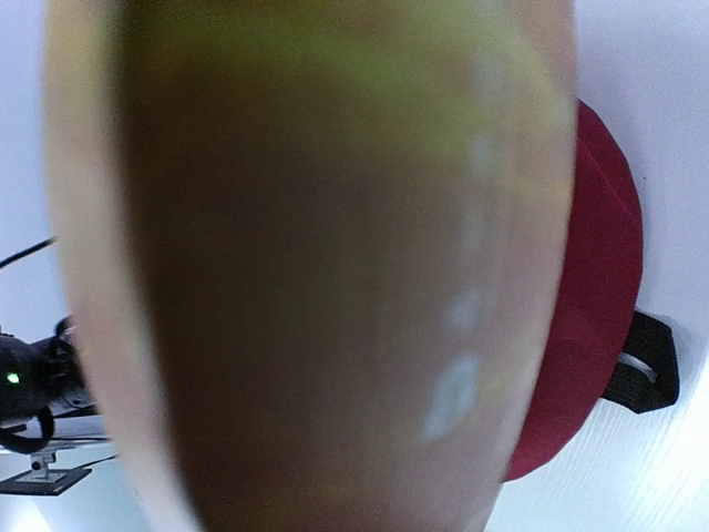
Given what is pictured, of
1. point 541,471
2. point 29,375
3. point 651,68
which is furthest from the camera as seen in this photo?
point 541,471

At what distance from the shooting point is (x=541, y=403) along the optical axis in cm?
16.4

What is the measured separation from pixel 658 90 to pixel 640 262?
0.093 m

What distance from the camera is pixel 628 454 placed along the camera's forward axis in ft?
0.547

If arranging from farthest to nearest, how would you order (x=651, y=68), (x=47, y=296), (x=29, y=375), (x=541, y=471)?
(x=47, y=296), (x=541, y=471), (x=29, y=375), (x=651, y=68)

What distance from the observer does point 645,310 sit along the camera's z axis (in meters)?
0.163

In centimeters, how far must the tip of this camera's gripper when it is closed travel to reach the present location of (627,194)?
17.9

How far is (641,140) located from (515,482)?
255 mm

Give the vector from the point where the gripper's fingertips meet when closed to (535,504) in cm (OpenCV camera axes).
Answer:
(14.2, 13.0, 13.4)

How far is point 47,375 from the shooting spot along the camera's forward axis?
0.616 feet

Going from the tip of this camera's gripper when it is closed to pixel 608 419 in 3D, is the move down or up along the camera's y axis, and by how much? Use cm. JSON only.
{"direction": "down", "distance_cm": 4.2}

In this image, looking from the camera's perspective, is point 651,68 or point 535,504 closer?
point 651,68

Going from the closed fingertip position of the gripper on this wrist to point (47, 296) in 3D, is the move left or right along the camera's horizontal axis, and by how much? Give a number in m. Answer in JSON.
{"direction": "left", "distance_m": 0.631}

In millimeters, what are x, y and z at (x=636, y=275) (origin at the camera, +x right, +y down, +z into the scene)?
(144, 4, 152)

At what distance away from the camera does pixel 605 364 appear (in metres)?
0.155

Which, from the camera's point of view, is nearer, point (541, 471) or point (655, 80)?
point (655, 80)

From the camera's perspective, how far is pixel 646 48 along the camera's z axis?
13.8 cm

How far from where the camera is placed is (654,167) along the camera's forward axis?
15.1 centimetres

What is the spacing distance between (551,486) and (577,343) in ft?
0.464

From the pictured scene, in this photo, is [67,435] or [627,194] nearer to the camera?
[627,194]

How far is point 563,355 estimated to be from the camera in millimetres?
159

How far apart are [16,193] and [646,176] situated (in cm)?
92.1

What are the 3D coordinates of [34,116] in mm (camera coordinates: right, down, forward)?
(-621, -299, 543)

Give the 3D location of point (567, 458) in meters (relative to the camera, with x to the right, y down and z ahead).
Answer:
(0.150, 0.130, 0.207)

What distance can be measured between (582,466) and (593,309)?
12.6 cm

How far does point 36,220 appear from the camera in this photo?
59.1 centimetres

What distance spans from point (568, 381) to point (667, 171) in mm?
121
